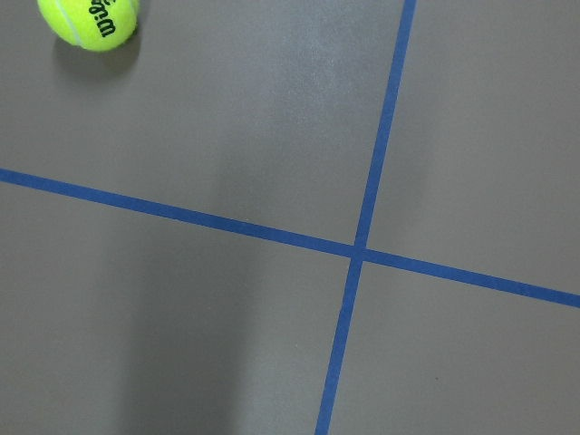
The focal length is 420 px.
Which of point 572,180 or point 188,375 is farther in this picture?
point 572,180

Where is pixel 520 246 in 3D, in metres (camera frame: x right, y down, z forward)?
(0.192, 0.025, 0.347)

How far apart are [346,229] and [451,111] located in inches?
5.32

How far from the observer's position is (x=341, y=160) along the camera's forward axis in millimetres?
347

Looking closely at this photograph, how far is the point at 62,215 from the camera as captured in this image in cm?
33.5

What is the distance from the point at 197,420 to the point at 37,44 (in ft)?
1.090

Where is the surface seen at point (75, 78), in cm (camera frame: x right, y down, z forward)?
(-17.7, -11.3, 34.3)

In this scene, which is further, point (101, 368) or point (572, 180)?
point (572, 180)

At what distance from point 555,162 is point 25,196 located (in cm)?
43.9

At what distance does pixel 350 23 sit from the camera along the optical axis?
0.355 m

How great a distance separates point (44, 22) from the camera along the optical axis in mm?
346

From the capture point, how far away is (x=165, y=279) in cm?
33.5

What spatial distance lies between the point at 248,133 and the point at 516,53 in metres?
0.240

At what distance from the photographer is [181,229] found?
338mm

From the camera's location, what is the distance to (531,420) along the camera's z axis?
33.7 centimetres

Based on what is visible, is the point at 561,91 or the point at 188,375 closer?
the point at 188,375

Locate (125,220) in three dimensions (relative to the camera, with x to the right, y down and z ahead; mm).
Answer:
(-133, 4, 337)

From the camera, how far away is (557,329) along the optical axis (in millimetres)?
343

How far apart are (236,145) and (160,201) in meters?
0.076

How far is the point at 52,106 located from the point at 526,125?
15.60 inches

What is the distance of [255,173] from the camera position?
0.344 m
